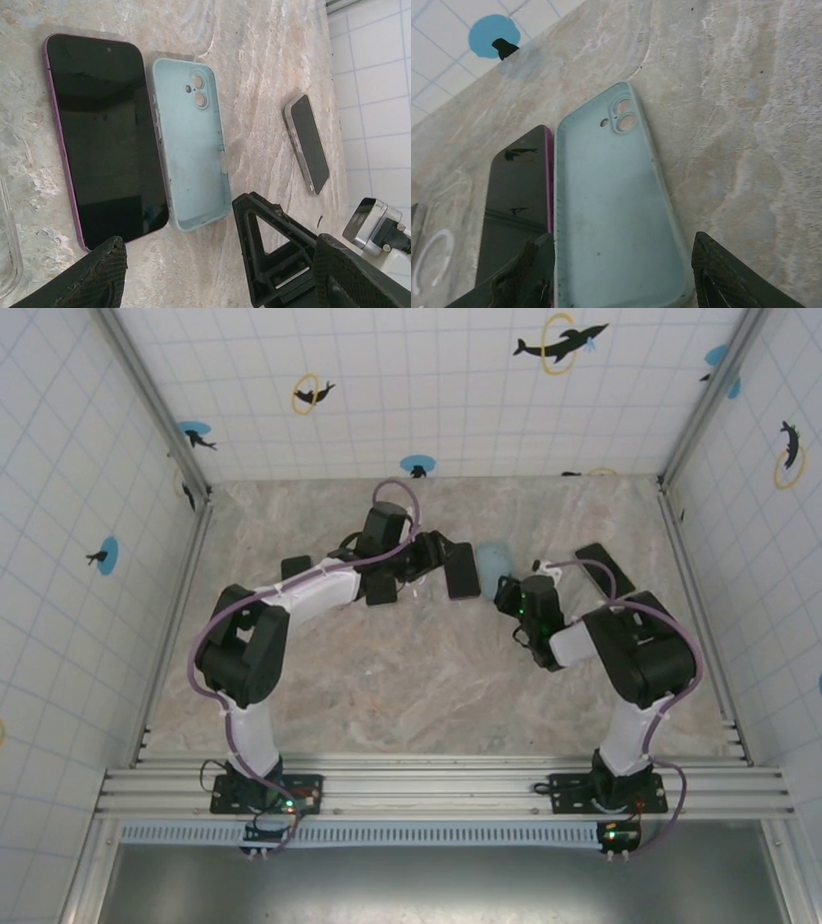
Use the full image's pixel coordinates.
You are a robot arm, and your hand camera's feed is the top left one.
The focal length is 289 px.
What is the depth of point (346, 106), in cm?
62.8
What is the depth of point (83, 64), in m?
0.19
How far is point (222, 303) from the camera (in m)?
0.28
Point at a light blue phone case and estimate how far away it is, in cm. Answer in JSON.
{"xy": [191, 154], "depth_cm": 26.8}
